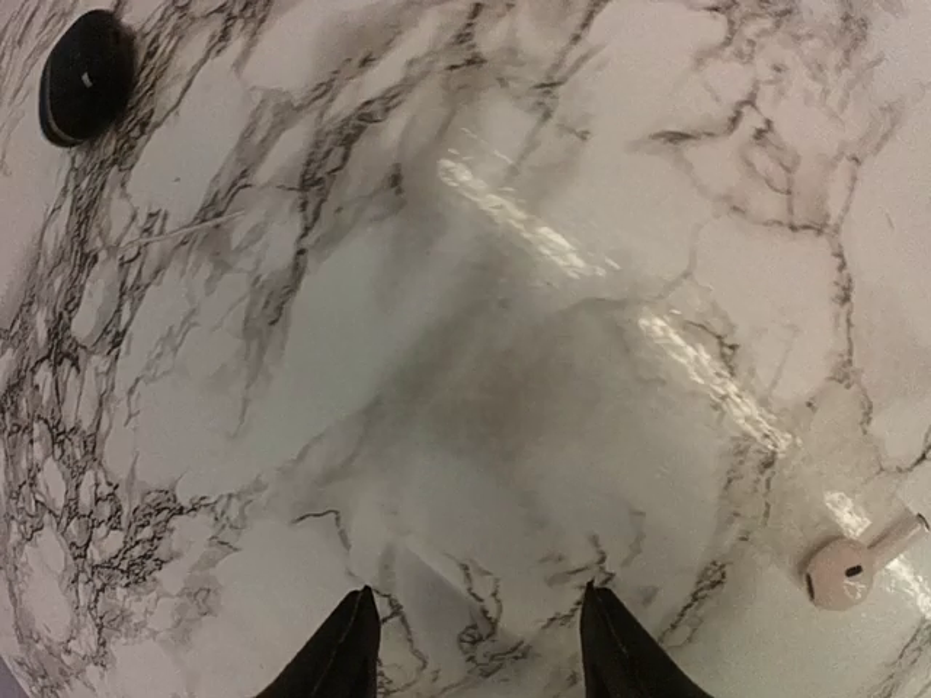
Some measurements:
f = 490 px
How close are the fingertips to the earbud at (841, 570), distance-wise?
around 0.087 meters
